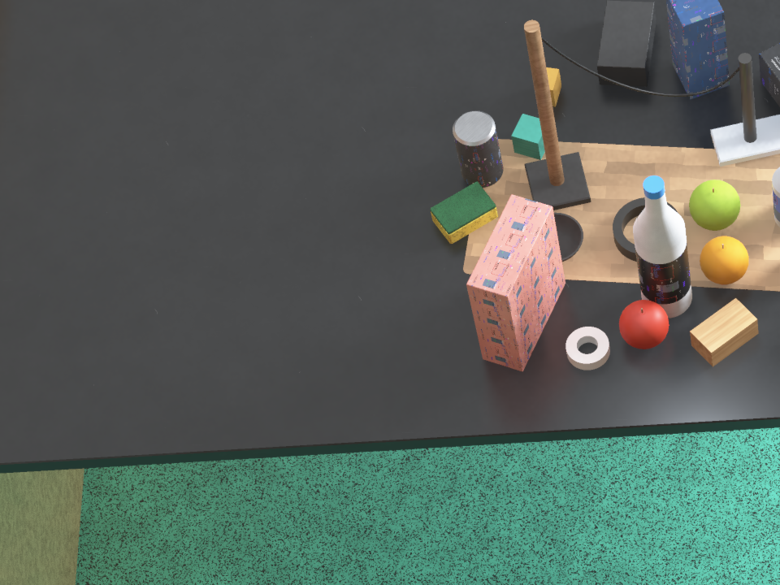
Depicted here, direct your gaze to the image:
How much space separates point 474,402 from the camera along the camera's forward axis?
4.521 m

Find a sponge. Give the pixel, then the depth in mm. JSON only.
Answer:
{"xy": [464, 212], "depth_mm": 4666}

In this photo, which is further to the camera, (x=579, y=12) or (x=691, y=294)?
(x=579, y=12)

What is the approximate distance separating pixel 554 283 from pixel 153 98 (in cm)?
78.3

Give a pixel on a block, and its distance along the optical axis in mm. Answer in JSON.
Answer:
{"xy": [724, 332], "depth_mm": 4478}

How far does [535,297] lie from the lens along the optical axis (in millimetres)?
4490

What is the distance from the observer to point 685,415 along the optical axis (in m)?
4.458

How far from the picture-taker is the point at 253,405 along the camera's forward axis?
4.572 meters

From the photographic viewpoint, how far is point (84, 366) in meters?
4.652

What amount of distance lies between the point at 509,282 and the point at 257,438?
46.8cm

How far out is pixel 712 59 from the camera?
469.6 cm

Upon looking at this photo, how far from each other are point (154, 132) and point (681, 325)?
0.931 m

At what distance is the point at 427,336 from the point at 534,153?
0.357 metres

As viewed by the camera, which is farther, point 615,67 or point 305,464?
point 305,464

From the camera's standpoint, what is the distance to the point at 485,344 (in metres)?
4.515

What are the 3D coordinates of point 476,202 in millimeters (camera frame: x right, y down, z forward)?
(133, -138, 4672)

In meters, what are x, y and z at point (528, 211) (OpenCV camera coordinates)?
(0.203, -0.118, 4.436)

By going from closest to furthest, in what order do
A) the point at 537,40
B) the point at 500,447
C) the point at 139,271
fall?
the point at 537,40
the point at 139,271
the point at 500,447

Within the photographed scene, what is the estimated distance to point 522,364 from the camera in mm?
4522
